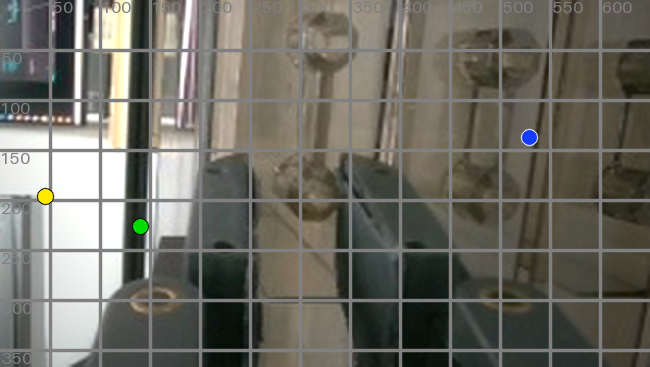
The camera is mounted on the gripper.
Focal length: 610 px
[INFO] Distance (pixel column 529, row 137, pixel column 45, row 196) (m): 1.24
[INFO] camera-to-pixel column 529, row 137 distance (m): 0.13
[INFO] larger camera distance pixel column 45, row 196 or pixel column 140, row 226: pixel column 45, row 196
